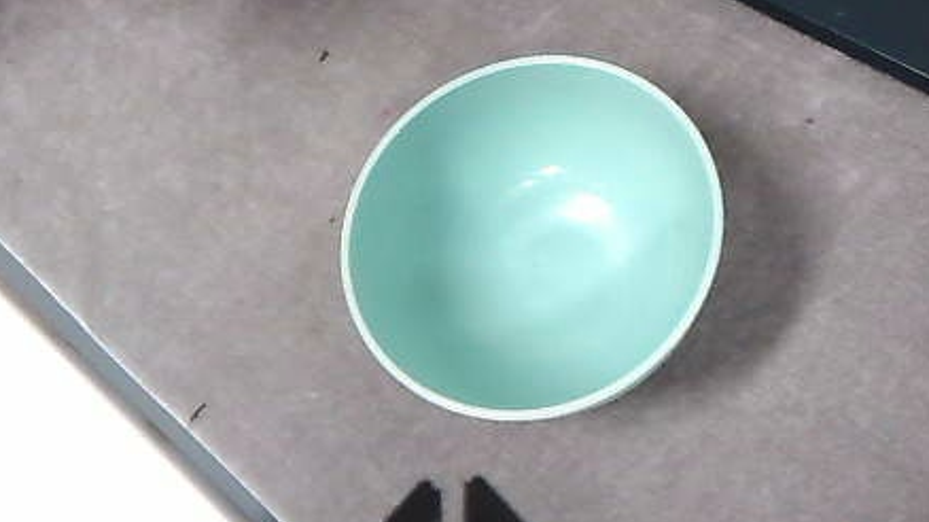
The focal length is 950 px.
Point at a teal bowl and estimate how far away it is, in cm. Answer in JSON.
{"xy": [531, 232], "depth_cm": 34.5}
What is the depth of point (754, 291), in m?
0.322
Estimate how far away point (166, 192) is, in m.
0.413
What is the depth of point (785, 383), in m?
0.310
